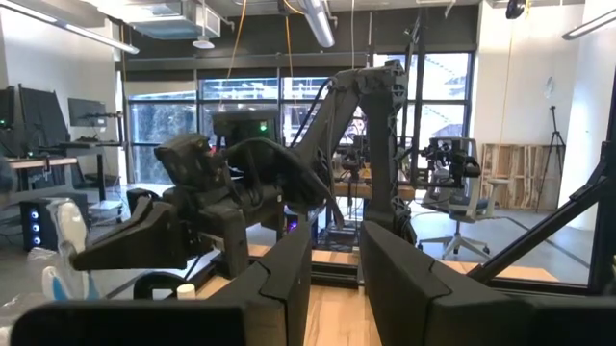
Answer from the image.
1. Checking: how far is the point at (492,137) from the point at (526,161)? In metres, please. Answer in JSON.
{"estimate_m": 0.53}
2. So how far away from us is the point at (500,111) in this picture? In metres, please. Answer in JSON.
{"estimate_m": 3.97}
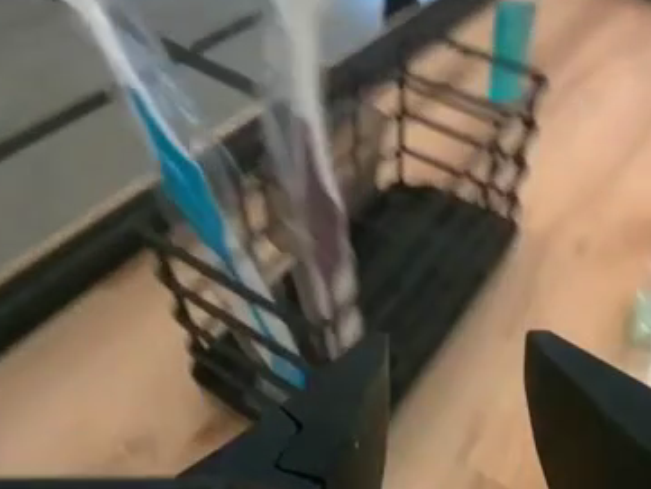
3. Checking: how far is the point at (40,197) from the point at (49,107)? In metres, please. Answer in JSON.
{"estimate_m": 0.44}
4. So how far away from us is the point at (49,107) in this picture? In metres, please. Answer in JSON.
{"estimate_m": 1.99}
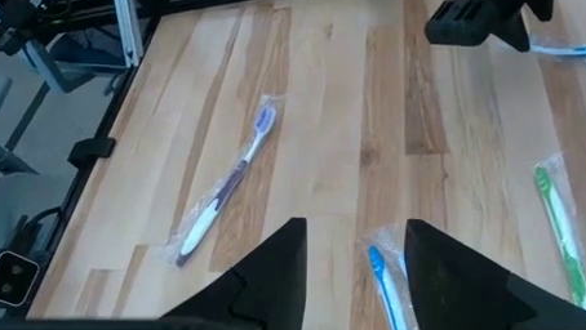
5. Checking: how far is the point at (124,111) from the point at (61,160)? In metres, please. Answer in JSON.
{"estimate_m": 0.10}
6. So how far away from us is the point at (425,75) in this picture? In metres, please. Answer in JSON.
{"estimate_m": 0.44}
